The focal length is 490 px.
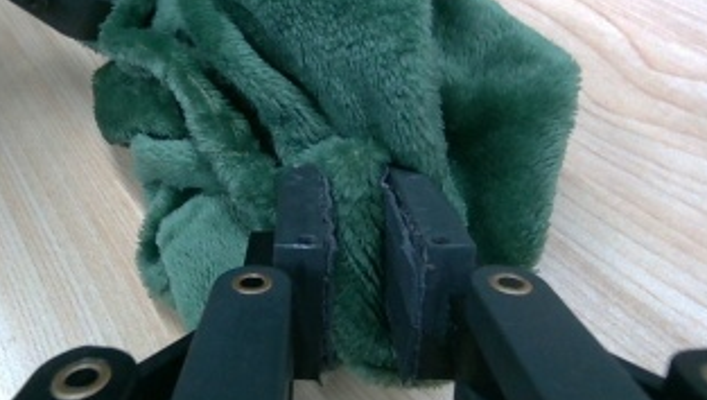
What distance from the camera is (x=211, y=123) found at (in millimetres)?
102

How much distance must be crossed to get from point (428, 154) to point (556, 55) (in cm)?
4.8

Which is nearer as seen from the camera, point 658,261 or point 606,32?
point 658,261

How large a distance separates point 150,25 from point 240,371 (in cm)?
11.5

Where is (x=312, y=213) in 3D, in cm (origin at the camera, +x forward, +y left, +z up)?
(8.0, 0.7, -0.2)

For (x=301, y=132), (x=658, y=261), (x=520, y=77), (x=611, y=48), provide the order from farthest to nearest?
(x=611, y=48), (x=658, y=261), (x=520, y=77), (x=301, y=132)

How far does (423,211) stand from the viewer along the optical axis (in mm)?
80

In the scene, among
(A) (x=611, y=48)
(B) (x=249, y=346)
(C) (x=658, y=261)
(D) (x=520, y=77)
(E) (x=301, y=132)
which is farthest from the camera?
(A) (x=611, y=48)

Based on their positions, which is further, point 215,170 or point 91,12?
point 91,12

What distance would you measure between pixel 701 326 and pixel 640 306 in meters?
0.01

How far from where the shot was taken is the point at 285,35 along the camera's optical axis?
0.323 ft

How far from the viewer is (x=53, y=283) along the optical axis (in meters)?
0.15

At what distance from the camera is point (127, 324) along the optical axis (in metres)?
0.14

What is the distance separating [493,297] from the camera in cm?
6.6

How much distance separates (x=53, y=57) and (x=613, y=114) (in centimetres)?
22.3

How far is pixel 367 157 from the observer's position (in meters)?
0.10

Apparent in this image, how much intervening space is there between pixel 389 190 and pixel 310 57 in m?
0.03

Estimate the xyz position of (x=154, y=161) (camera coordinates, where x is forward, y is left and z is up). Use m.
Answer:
(0.119, 0.050, 0.010)

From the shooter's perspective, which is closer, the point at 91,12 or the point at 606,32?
the point at 91,12

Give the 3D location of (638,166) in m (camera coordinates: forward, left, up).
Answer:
(0.154, -0.084, 0.010)

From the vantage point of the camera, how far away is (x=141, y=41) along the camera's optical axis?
118mm

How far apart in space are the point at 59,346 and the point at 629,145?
18.3 cm

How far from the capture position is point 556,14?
7.32 inches
